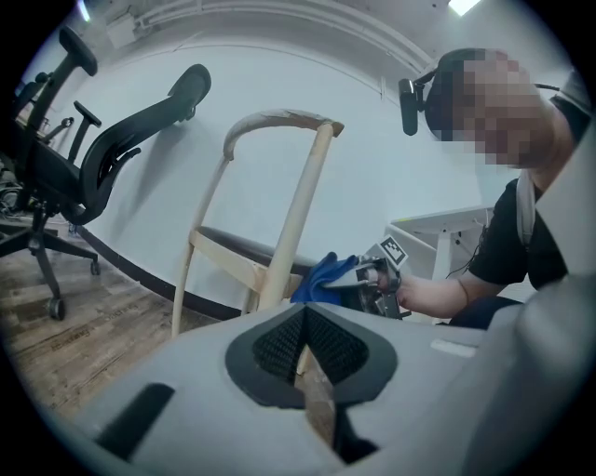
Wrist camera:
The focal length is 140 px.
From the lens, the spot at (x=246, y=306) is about 59 cm away.
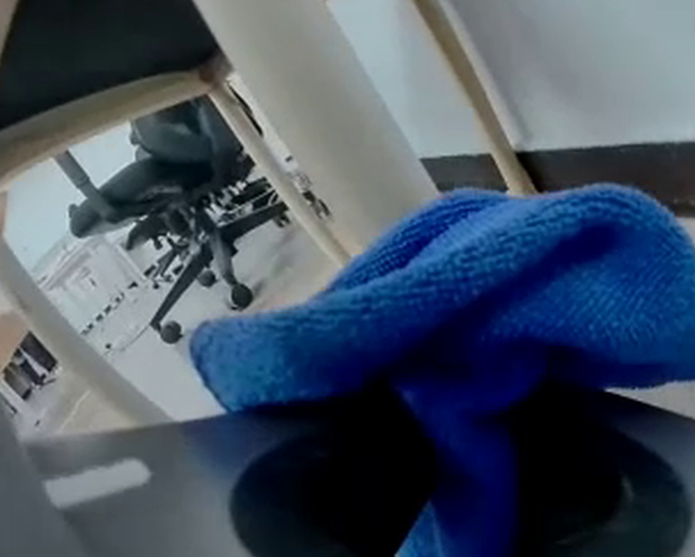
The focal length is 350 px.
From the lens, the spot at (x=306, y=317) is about 8 cm away.
